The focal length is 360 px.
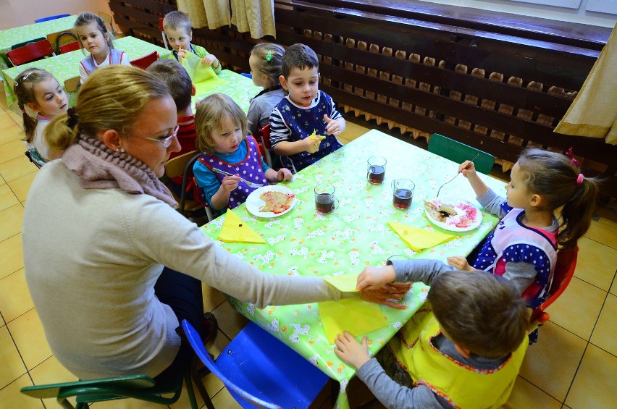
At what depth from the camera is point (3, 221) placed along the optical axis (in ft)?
9.85

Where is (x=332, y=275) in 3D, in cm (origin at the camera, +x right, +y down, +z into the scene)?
(9, 26, 134)

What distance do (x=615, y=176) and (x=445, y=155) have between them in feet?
5.05

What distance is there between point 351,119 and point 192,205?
249 cm

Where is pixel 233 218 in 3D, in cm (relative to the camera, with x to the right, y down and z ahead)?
(-33, 6, 159)

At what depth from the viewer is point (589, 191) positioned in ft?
4.22

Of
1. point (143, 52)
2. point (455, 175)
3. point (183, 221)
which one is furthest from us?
point (143, 52)

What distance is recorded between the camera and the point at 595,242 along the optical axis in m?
2.62

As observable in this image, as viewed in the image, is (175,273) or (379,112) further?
(379,112)

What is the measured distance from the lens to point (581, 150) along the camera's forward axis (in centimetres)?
269

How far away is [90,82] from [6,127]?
440cm

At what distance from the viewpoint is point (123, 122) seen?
1.04 meters

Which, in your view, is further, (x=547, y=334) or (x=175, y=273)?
(x=547, y=334)

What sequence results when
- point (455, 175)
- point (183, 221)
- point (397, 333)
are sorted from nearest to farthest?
point (183, 221)
point (397, 333)
point (455, 175)

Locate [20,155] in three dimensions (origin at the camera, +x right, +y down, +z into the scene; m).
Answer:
(-3.00, -0.51, 3.76)

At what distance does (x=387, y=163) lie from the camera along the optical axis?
1.92 m

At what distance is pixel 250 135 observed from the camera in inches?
88.9

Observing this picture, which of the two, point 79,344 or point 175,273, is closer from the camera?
point 79,344

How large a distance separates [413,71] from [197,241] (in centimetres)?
284

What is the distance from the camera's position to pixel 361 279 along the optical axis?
123 centimetres

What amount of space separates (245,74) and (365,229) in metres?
2.36

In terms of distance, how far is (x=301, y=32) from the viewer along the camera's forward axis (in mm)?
3924

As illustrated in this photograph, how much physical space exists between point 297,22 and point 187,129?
2223 millimetres
